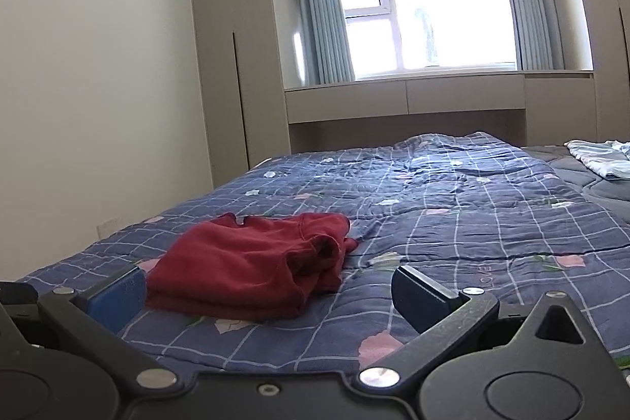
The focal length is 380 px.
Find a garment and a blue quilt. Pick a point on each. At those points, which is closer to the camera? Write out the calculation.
Garment: at (259, 268), depth ≈ 43.2 cm
Blue quilt: at (468, 211), depth ≈ 60.2 cm
Comparison: 43.2 < 60.2
Closer to the camera: garment
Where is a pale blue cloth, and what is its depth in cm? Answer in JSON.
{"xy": [590, 154], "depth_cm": 93.6}
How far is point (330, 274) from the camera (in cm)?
42.8
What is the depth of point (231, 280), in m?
0.41
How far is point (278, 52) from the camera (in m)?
2.13
